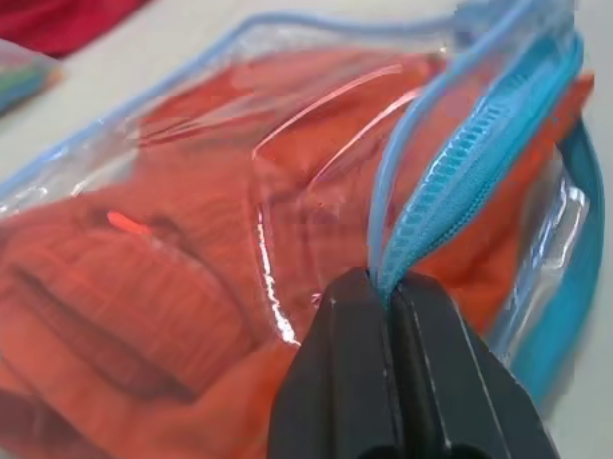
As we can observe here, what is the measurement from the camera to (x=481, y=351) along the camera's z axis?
67 millimetres

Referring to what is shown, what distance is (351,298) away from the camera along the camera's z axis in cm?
7.7

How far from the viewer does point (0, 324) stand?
14.8 cm

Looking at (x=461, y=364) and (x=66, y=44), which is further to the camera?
(x=66, y=44)

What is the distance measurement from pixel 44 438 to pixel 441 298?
12.4cm

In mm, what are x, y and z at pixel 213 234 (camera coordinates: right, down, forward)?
(-25, 1, 141)

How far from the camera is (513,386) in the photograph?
0.208 feet

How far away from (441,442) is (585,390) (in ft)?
0.364

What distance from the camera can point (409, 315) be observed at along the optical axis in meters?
0.073

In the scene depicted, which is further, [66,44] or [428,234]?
[66,44]

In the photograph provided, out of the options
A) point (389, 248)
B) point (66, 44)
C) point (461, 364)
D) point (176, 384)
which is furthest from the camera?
point (66, 44)

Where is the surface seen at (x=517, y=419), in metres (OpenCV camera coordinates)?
(0.024, 0.022, 0.059)

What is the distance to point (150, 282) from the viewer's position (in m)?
0.138

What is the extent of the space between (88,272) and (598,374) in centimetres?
14.7

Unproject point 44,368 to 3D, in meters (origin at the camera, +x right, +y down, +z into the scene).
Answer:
(-0.070, 0.037, 0.139)

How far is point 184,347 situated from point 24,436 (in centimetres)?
6.3

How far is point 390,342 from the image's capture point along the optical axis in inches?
2.92

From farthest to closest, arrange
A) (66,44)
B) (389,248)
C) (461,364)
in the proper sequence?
(66,44) > (389,248) > (461,364)

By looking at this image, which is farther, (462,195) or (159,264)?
(159,264)

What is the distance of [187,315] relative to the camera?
13.1cm

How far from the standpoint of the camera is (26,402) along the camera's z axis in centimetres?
14.1

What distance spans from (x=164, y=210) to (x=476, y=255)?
0.285 ft

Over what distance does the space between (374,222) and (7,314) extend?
112 mm
